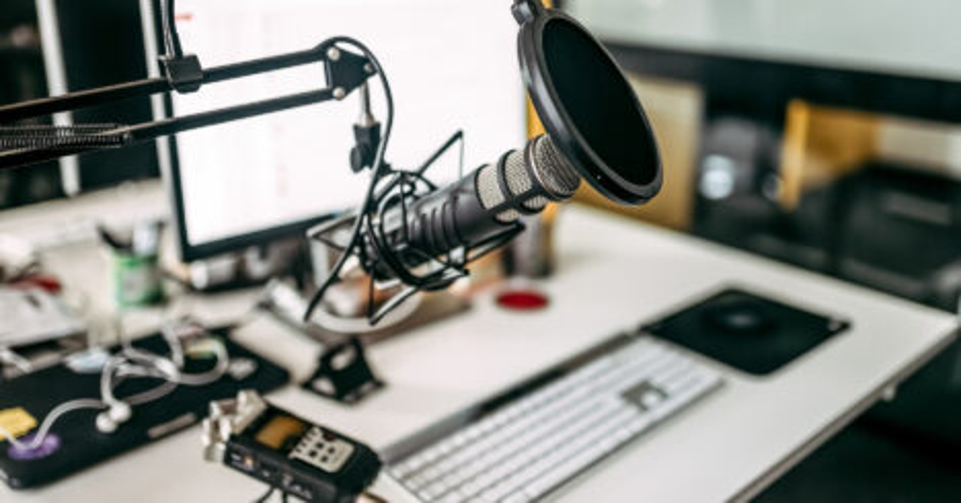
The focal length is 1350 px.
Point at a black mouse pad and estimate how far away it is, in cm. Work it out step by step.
Position in the image: (746, 331)
Endpoints: (643, 327), (842, 331)
Size in the image = sqrt((842 - 643)^2 + (331 - 327)^2) = 199 px
Physical size ≈ 22.8 cm
Depth = focal length * physical size / size in the image = 1350 * 22.8 / 199 = 154.7 cm
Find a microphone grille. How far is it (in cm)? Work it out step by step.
Position in the image: (528, 179)
Endpoints: (479, 196), (569, 165)
Size in the image = sqrt((569 - 479)^2 + (196 - 165)^2) = 95 px
Physical size ≈ 7.8 cm
Depth = focal length * physical size / size in the image = 1350 * 7.8 / 95 = 110.8 cm
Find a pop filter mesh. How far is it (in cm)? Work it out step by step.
Position in the image: (598, 103)
Endpoints: (551, 19), (647, 183)
Size in the image = sqrt((647 - 551)^2 + (183 - 19)^2) = 190 px
Physical size ≈ 15.3 cm
Depth = focal length * physical size / size in the image = 1350 * 15.3 / 190 = 108.7 cm
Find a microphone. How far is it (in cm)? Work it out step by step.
Position in the image: (477, 204)
Endpoints: (368, 257), (569, 163)
Size in the image = sqrt((569 - 368)^2 + (257 - 163)^2) = 222 px
Physical size ≈ 19.3 cm
Depth = focal length * physical size / size in the image = 1350 * 19.3 / 222 = 117.4 cm
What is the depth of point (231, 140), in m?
1.381
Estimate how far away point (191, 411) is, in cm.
134.2
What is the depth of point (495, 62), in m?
1.571
